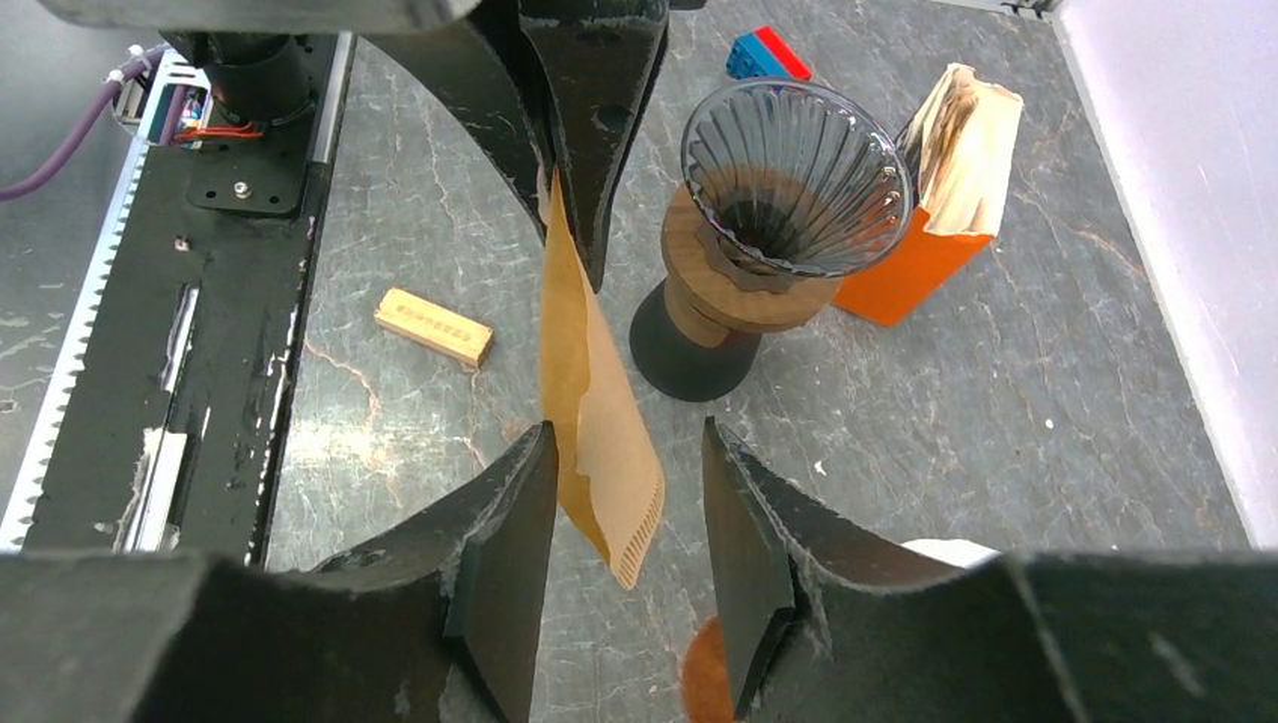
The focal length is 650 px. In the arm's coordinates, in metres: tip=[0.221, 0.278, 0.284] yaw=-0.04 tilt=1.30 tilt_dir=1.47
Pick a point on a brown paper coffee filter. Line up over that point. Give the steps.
Brown paper coffee filter: pixel (609, 467)
Going straight down, the gripper lands at: (622, 447)
Error right in the picture ≈ -0.002 m
Error up in the picture ≈ -0.004 m
Picture right, in the arm's axes = (cos(yaw), sin(yaw)) = (cos(-0.04), sin(-0.04)) = (0.999, -0.040)
Picture up, in the arm's axes = (-sin(yaw), cos(yaw)) = (0.040, 0.999)
Move = error right · picture right + error up · picture up = -0.002 · (0.999, -0.040) + (-0.004) · (0.040, 0.999) = (-0.002, -0.004) m
New position = tip + move = (0.221, 0.278) + (-0.002, -0.004) = (0.219, 0.274) m
Distance to move = √((-0.002)² + (-0.004)²) = 0.004 m
Already lined up (within 0.02 m)? 0.004 < 0.02, so yes
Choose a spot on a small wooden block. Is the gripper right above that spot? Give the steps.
Small wooden block: pixel (419, 320)
Going straight down, the gripper lands at: (622, 447)
Error right in the picture ≈ -0.090 m
Error up in the picture ≈ 0.154 m
Picture right, in the arm's axes = (cos(yaw), sin(yaw)) = (cos(-0.04), sin(-0.04)) = (0.999, -0.040)
Picture up, in the arm's axes = (-sin(yaw), cos(yaw)) = (0.040, 0.999)
Move = error right · picture right + error up · picture up = -0.090 · (0.999, -0.040) + 0.154 · (0.040, 0.999) = (-0.084, 0.157) m
New position = tip + move = (0.221, 0.278) + (-0.084, 0.157) = (0.137, 0.435) m
Distance to move = √((-0.084)² + 0.157²) = 0.178 m
Lined up (within 0.02 m)? 0.178 ≥ 0.02, so no
